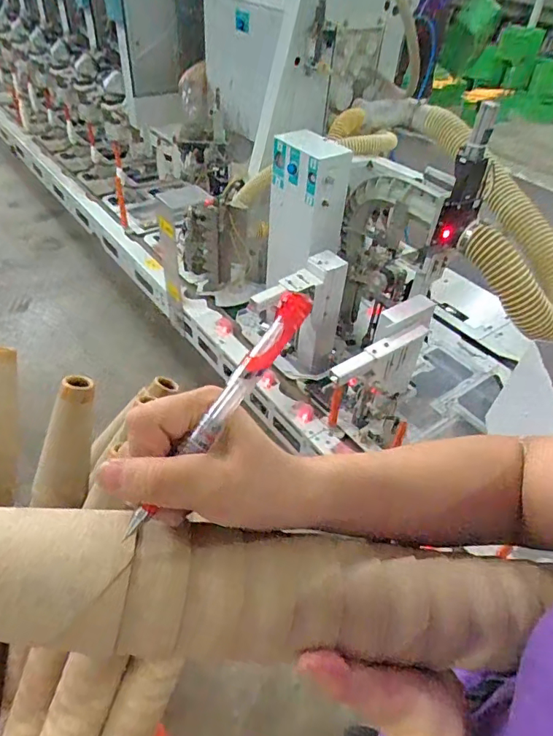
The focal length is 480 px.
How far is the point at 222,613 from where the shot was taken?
9.58 inches

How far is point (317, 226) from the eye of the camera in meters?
1.445

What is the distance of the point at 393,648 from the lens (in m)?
0.275

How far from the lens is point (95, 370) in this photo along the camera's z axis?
2146mm

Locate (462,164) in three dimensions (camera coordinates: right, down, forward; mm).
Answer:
(401, -440, 1043)

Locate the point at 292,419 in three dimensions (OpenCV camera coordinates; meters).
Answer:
(0.045, 0.140, 1.314)

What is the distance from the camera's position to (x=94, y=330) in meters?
2.184

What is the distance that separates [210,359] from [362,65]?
119.1 cm

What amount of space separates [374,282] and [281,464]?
119.3cm

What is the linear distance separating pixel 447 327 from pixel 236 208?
31.78 inches

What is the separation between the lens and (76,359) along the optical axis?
83.86 inches

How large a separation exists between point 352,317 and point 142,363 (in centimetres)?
102.3

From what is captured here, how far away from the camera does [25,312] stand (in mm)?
2244

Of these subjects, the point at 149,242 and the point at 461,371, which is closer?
the point at 461,371

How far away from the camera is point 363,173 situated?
1.357 metres

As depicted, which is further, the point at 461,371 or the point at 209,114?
the point at 209,114

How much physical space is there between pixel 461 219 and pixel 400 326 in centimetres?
27.3

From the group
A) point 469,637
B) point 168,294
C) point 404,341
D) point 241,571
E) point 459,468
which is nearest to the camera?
point 241,571

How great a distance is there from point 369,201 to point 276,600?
1225 millimetres

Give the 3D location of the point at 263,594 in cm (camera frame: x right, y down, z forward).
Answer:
(-0.7, 11.9, 25.3)

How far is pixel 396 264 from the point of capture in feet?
4.135

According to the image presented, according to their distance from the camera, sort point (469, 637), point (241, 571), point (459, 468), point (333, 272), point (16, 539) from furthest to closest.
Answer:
point (333, 272) > point (459, 468) > point (469, 637) > point (241, 571) > point (16, 539)

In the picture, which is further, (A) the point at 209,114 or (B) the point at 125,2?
(B) the point at 125,2
